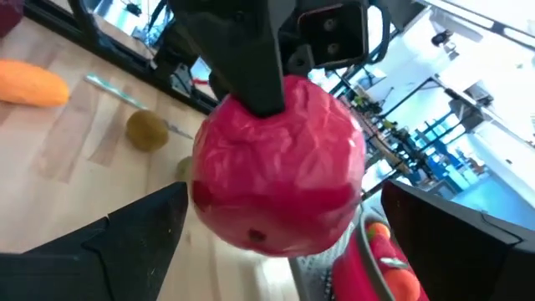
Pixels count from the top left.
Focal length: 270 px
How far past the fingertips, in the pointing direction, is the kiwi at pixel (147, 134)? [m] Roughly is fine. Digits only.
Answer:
0.33
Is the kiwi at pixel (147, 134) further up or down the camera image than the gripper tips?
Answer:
up
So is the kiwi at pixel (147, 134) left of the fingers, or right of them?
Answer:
left
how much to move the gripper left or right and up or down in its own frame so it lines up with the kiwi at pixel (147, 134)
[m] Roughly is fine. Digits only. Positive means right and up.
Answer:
-0.21, -0.08
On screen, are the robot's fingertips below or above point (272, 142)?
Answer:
below
